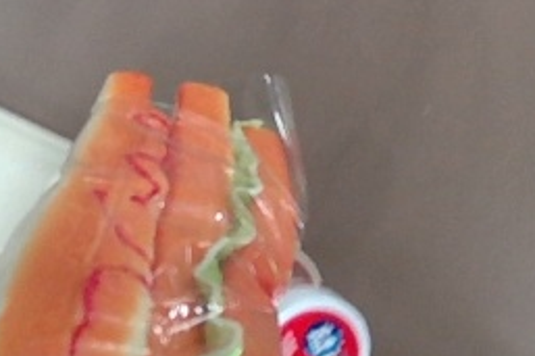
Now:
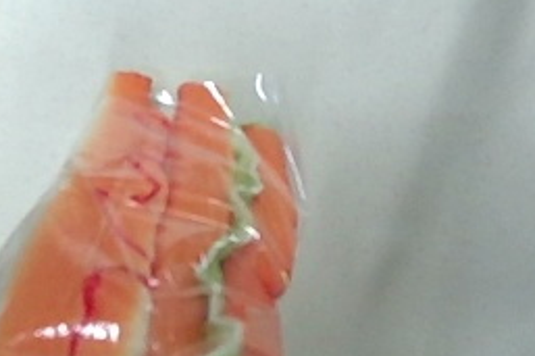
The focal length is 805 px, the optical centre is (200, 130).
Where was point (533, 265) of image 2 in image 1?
out of view
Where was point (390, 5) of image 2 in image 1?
hidden
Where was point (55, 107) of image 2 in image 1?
out of view
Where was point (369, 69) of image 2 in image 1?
hidden
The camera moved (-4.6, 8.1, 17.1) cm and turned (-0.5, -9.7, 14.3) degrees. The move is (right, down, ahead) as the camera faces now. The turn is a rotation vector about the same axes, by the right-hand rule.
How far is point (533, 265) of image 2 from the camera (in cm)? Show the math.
Match in image 1: out of view, so can't triangulate
Depth ≈ 24.3 cm
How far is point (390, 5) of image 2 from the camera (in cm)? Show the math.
Match in image 1: hidden, so can't triangulate
Depth ≈ 22.7 cm
